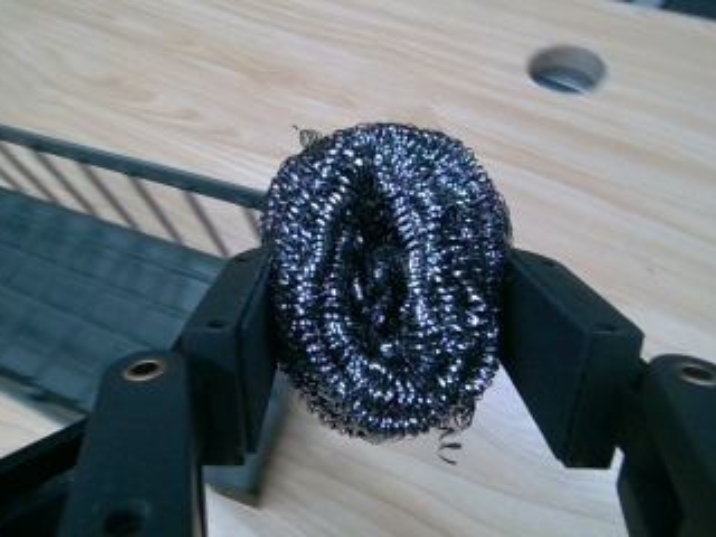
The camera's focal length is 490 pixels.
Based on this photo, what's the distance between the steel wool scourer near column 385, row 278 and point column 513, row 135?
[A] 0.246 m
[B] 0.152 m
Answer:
[A]
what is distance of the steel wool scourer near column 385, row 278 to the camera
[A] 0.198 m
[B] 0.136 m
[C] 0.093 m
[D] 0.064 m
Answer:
[C]
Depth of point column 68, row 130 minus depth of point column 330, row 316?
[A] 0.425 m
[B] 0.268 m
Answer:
[B]
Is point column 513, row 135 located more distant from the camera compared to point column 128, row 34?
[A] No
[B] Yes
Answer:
[A]
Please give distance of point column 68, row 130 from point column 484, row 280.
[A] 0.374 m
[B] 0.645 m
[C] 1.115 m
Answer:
[A]
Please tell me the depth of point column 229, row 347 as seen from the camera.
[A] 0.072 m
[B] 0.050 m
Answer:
[A]
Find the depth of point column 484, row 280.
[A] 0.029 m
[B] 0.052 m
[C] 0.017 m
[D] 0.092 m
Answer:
[D]
